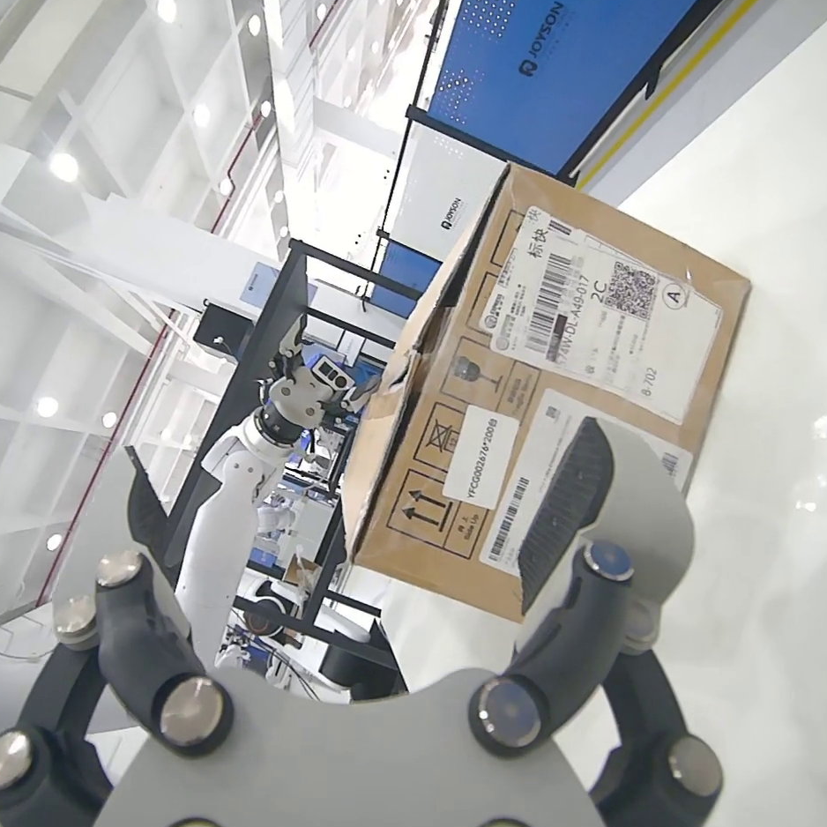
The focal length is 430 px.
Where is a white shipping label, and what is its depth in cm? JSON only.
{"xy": [557, 417], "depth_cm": 22.6}
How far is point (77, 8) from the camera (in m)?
2.40
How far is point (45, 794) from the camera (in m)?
0.06
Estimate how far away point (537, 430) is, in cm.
22.5
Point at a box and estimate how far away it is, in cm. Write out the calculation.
Location: (565, 310)
Edge pixels: (450, 597), (637, 220)
Apparent size = sqrt((637 - 450)**2 + (597 - 220)**2) = 421 px
Real size ~ 23.4 cm
Depth = focal length * real size / apparent size = 430 * 23.4 / 421 = 23.9 cm
